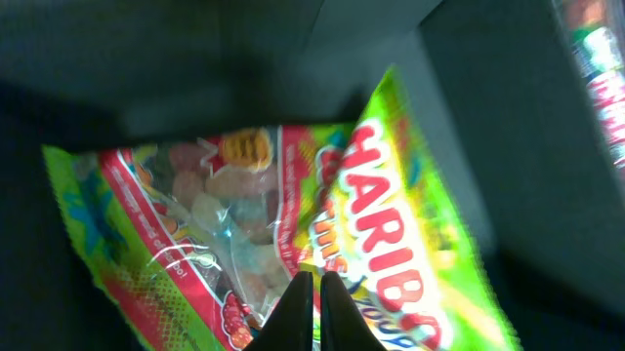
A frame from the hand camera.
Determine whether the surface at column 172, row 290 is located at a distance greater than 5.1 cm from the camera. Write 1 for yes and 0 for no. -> 1
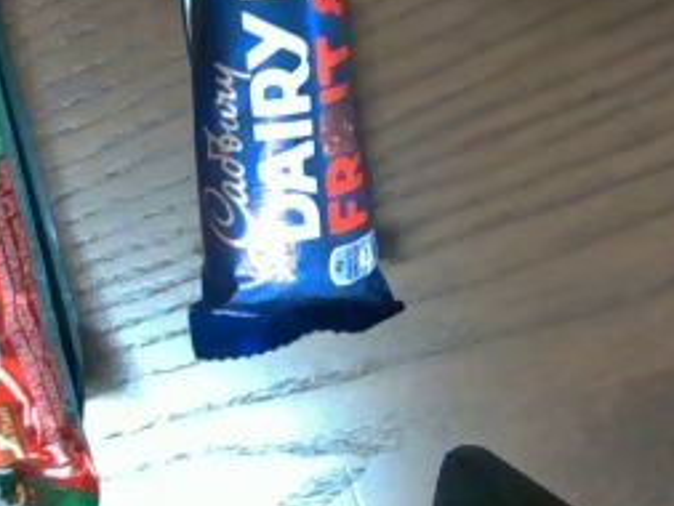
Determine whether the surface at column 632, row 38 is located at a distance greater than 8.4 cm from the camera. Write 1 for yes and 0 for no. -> 1
